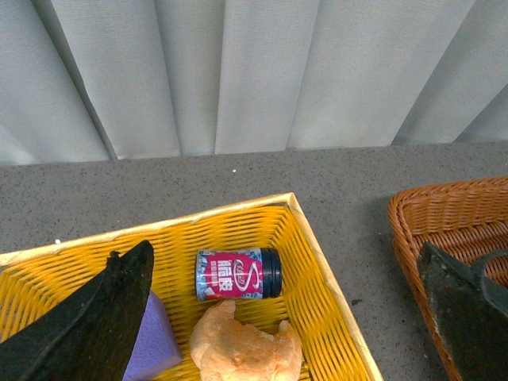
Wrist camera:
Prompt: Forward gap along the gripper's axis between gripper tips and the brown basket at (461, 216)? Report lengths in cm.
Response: 23.6 cm.

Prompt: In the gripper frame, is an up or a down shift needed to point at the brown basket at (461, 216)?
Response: Down.

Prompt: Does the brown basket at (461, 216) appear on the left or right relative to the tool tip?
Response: Right.

